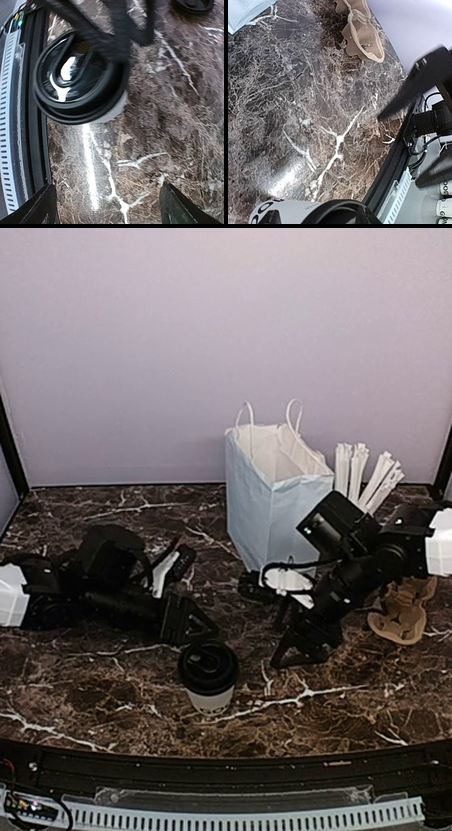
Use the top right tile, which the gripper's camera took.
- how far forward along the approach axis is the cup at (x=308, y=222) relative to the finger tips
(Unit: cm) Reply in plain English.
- The fingertips would come level with the cup at (x=308, y=222) after a forward move of 1.0 cm.
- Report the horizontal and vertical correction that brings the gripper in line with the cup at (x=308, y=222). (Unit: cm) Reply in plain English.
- The in-plane displacement between the gripper axis and the cup at (x=308, y=222) amounts to 0.6 cm to the left and 1.9 cm down.
